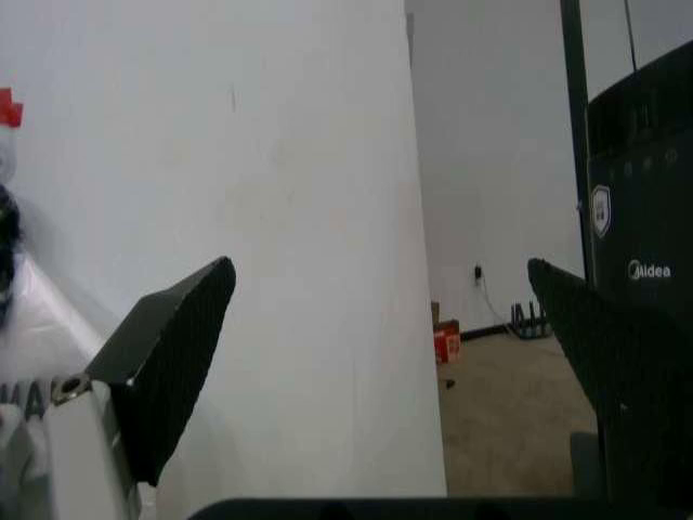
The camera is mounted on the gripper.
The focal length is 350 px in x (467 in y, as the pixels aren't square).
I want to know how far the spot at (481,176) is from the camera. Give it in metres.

Maybe 2.64 m.

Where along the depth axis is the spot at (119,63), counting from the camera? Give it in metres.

I'd estimate 0.39 m.

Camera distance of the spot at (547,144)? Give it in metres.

It's roughly 2.68 m from the lens.

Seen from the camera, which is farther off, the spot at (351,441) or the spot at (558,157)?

The spot at (558,157), by depth.

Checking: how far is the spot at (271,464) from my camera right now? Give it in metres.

That's 0.38 m.

